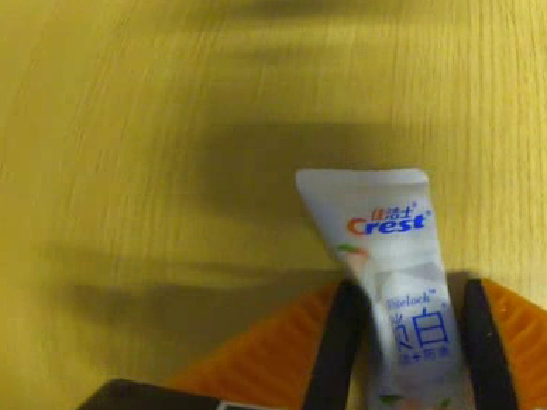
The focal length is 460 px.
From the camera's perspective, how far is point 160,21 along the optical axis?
205 mm

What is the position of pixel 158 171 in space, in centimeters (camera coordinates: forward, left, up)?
(18.4, 4.8, 1.4)

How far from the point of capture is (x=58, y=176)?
200 millimetres

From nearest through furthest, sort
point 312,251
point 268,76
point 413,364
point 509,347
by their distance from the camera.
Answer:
point 509,347
point 413,364
point 312,251
point 268,76

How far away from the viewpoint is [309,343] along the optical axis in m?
0.117

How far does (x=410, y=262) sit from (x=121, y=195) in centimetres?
12.1

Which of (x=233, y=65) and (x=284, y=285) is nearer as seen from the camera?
(x=284, y=285)

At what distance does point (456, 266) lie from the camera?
0.142 m

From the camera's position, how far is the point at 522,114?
146 mm

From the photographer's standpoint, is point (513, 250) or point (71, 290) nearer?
point (513, 250)

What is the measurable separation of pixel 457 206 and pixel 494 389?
7.8 cm

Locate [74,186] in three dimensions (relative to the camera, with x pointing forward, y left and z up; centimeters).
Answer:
(19.6, 9.3, 0.4)

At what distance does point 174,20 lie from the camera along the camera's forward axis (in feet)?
0.664

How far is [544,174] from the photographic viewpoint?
5.47 inches

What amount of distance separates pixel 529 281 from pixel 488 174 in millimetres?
46

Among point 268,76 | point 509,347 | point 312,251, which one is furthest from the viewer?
point 268,76

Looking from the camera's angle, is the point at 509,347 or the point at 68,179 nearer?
the point at 509,347

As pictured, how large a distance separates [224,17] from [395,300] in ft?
0.515

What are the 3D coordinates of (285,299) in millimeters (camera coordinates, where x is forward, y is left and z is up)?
(159, -3, -38)

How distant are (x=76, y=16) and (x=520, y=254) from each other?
10.20 inches

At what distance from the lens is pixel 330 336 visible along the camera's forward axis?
0.391ft

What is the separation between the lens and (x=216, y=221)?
0.565 ft

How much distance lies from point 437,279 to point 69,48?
0.722 feet
